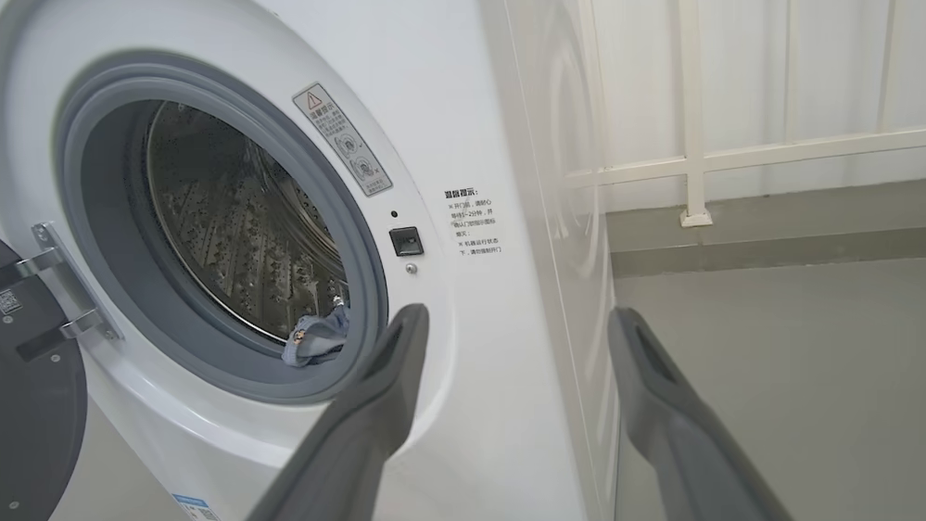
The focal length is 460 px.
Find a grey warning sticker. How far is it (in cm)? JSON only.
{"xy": [330, 120], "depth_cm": 29.8}
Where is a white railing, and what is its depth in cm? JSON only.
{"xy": [696, 162], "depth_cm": 97.4}
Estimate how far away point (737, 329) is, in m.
0.814
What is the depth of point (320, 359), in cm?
47.5
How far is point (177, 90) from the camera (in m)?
0.312
